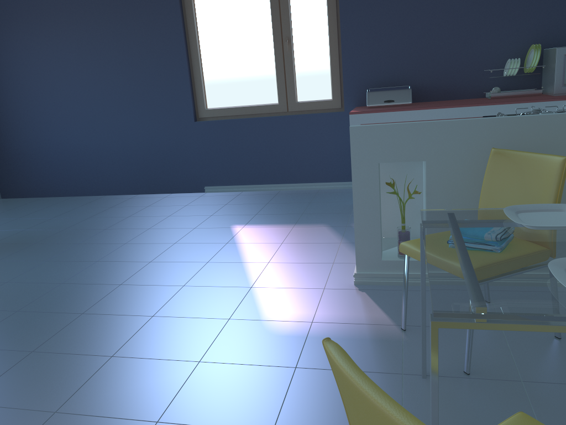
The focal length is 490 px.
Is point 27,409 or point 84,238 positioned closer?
point 27,409

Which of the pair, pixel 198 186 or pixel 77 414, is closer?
pixel 77 414

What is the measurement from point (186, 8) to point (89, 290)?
9.78ft

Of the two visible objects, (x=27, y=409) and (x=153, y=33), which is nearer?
(x=27, y=409)

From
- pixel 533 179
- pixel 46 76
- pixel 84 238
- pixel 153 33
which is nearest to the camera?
pixel 533 179

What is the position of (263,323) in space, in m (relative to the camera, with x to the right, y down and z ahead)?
(-0.09, 0.49, 2.19)

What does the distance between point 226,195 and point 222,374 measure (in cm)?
307

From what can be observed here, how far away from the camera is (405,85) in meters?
4.27

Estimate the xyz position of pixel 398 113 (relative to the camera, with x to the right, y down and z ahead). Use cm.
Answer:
(89, -76, 378)

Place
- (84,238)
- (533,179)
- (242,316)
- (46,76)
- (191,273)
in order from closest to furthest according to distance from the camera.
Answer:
(533,179) → (242,316) → (191,273) → (84,238) → (46,76)

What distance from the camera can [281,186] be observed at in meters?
4.77

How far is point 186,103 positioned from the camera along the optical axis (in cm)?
478

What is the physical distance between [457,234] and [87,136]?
15.2ft

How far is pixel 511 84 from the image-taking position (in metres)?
4.08

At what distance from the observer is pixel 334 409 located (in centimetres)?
158

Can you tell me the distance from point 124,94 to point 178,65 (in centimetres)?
67

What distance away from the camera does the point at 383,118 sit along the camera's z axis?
150 inches

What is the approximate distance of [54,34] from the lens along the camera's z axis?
4902 millimetres

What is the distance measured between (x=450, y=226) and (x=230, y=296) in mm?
1367

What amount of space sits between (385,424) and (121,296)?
7.56 feet

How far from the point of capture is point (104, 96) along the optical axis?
4962 millimetres

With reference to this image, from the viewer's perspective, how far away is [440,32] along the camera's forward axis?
4098mm

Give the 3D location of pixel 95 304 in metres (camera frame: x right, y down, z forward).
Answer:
(-0.97, 0.48, 2.54)
